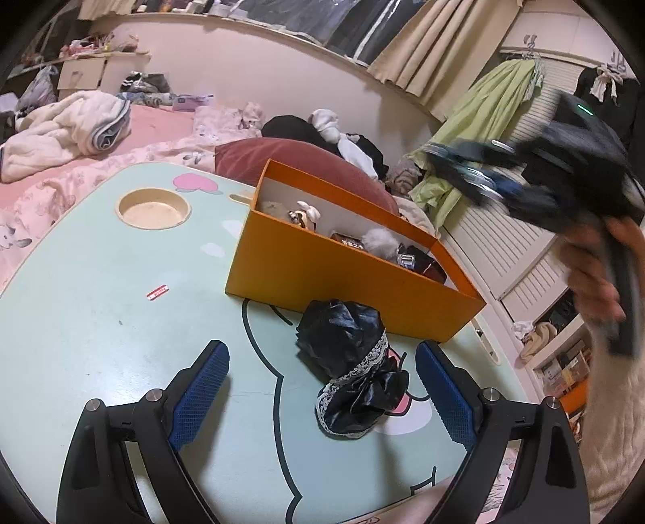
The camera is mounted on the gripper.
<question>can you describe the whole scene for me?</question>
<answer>it's a cluttered bedroom seen over a pale green table with a cartoon outline printed on it, where an open orange box and a shiny black item with lace trim are sitting. behind the table there's a bed with pink bedding and piled clothes, and a light green garment hangs by the white louvered doors. on the right, someone's hand is holding up a blurry black device.</answer>
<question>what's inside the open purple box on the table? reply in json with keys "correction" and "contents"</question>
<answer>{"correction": "the open box is orange, not purple", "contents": "an assortment of small items, including a fluffy grey ball"}</answer>
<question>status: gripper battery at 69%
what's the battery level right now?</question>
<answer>the gripper battery is at 69%.</answer>
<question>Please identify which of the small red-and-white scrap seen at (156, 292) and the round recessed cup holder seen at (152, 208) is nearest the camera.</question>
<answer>The small red-and-white scrap is nearer.</answer>
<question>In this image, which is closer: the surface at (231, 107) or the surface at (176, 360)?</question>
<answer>The surface at (176, 360) is closest.</answer>
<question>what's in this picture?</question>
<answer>a gripper's two jaws with blue pads reach over a pale green table holding an orange box of small items and a shiny black pouch-like thing, with a messy bedroom behind.</answer>
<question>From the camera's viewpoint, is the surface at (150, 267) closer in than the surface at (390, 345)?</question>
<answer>Yep</answer>
